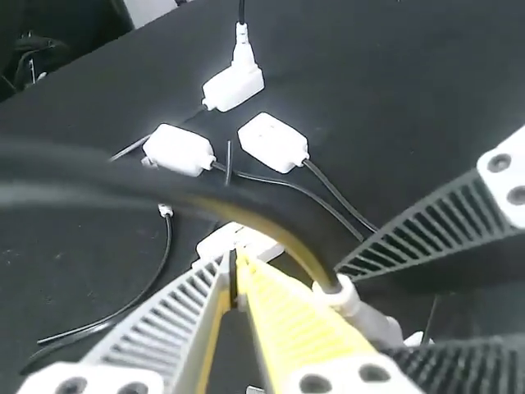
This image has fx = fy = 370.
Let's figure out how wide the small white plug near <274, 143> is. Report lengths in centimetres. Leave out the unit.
3
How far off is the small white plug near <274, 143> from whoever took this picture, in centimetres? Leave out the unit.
27
